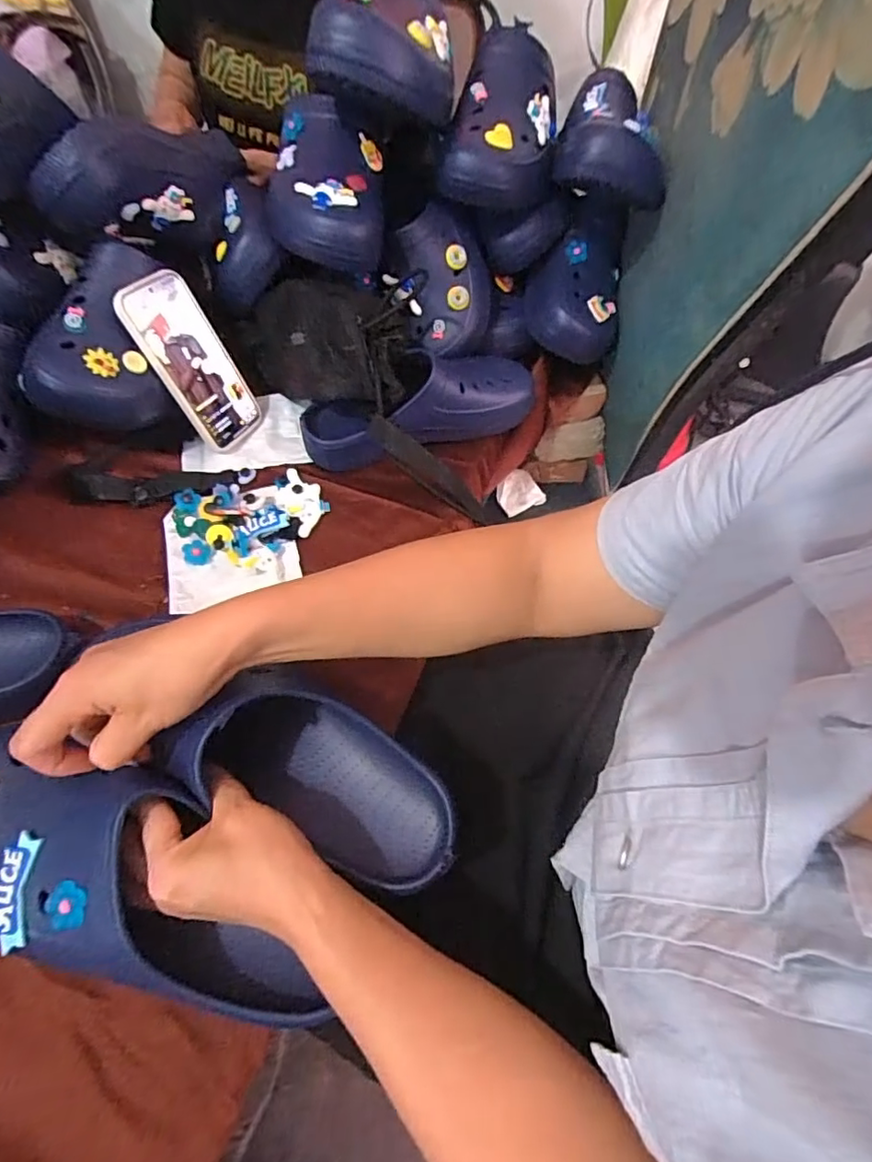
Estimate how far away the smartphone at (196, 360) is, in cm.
57.9
